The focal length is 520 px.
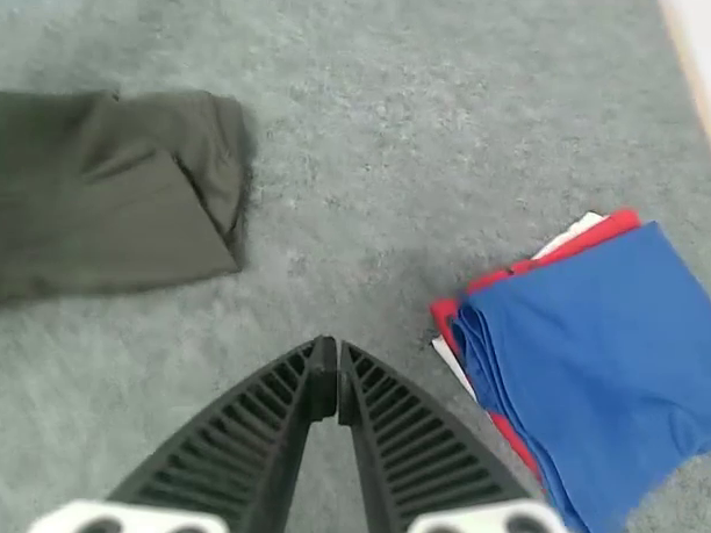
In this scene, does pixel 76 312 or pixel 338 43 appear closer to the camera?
pixel 76 312

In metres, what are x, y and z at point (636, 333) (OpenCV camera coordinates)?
(0.178, 0.043, 0.327)

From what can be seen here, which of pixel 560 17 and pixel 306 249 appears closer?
pixel 306 249

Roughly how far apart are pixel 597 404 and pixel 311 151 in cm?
24.8

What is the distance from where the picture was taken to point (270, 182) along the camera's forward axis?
0.359m

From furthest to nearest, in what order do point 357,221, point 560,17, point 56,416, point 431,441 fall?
point 560,17
point 357,221
point 56,416
point 431,441

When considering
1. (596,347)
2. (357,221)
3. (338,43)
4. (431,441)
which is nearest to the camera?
(431,441)

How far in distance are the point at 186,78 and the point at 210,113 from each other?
4.1 centimetres

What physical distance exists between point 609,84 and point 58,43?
1.441 ft

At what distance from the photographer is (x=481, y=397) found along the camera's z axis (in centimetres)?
31.0

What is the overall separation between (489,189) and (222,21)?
23.6 cm

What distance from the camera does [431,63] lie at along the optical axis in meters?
0.426

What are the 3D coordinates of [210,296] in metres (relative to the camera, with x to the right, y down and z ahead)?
(-0.089, 0.019, 0.325)

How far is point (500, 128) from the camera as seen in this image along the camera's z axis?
0.419m

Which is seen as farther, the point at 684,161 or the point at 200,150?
the point at 684,161

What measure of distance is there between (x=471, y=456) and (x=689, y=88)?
53.3cm

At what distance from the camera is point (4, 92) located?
338 mm

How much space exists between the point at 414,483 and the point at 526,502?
1.8cm

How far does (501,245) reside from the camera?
1.254 ft

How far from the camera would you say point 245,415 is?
0.102 m

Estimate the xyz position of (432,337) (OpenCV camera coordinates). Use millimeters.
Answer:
(52, 47, 349)

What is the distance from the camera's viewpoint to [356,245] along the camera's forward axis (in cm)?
35.7

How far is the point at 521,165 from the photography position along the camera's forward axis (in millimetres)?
411
